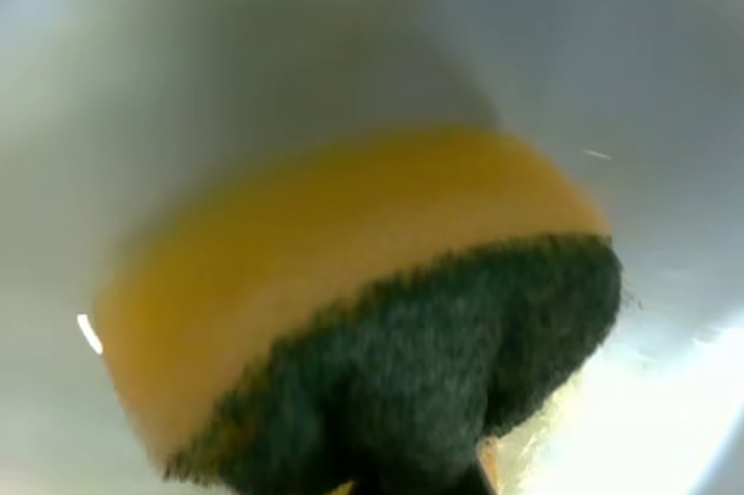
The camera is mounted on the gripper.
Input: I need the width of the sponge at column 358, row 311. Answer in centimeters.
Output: 4.6
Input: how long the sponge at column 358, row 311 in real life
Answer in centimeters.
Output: 7.4
